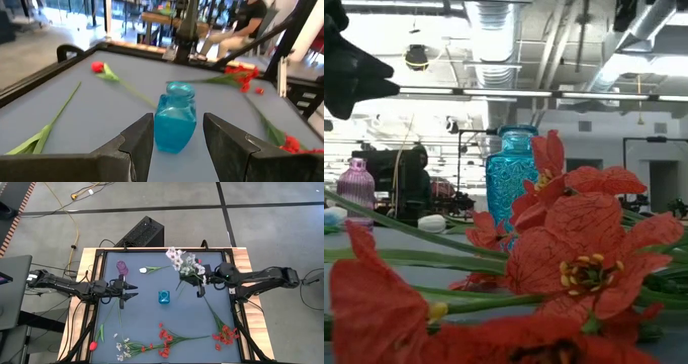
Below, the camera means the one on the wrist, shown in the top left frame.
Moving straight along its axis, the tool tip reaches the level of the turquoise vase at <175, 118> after 5 in.
